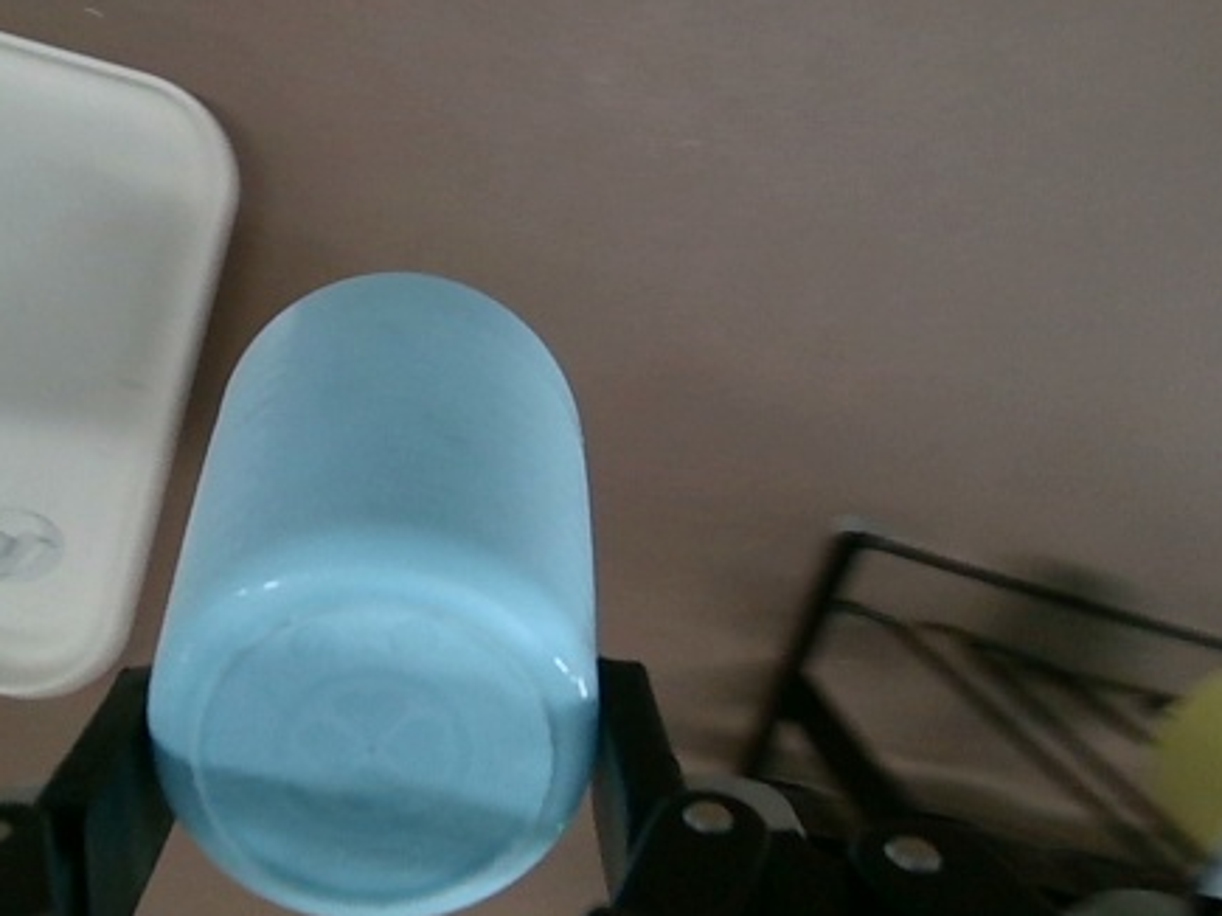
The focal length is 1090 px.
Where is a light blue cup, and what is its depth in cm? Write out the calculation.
Position in the image: (377, 703)
Edges: (172, 597), (591, 597)
Apparent span = 591 − 172 = 419 px
Real span ≈ 5.4 cm
Distance from the camera = focal length × real span ÷ apparent span = 1090 × 5.4 ÷ 419 = 14.0 cm
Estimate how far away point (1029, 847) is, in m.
0.450
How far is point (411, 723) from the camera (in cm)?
13.3
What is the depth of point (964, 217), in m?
0.389
